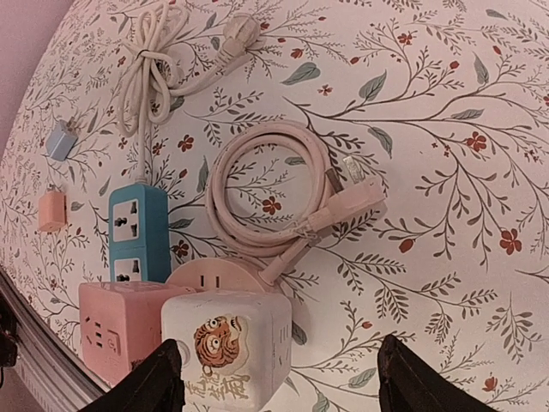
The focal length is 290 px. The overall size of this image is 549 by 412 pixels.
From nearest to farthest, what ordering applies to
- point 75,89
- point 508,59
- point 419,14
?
point 508,59 → point 419,14 → point 75,89

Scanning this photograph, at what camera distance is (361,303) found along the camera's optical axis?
18.6 centimetres

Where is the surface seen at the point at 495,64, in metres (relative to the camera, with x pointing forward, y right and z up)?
(0.176, 0.182, 0.116)

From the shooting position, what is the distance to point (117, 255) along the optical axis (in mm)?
226

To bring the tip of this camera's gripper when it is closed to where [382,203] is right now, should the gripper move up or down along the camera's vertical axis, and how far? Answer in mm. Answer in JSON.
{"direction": "up", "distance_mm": 53}

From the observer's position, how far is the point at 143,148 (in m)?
0.262

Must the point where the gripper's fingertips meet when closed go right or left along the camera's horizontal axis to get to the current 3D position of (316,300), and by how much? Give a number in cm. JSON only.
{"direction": "right", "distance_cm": 2.7}

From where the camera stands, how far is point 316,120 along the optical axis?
0.719 ft

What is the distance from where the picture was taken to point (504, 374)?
140 millimetres

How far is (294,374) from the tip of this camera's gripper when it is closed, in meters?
0.123

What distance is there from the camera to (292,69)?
23.4 centimetres

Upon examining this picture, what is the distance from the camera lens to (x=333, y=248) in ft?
0.654

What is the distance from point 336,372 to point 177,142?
238 millimetres

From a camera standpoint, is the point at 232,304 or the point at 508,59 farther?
the point at 508,59

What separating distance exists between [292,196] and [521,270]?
18.0cm

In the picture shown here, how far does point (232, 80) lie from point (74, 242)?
0.866 ft

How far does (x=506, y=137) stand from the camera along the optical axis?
168 mm

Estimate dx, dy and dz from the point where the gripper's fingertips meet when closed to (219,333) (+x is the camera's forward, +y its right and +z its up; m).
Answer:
(0.030, -0.027, -0.006)

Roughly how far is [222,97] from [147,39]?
0.428ft

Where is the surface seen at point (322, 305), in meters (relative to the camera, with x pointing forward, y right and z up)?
(0.195, 0.033, -0.071)

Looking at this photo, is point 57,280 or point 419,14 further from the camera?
point 57,280

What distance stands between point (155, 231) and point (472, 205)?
24.5 centimetres

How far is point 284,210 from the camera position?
21.6 cm

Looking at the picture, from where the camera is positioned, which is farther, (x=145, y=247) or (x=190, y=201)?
(x=190, y=201)

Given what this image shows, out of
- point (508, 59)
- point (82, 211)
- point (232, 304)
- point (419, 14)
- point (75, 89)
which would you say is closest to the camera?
point (232, 304)

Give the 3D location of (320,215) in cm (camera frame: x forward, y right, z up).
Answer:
(18.2, 2.8, -0.7)

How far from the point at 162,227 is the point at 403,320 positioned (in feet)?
0.671
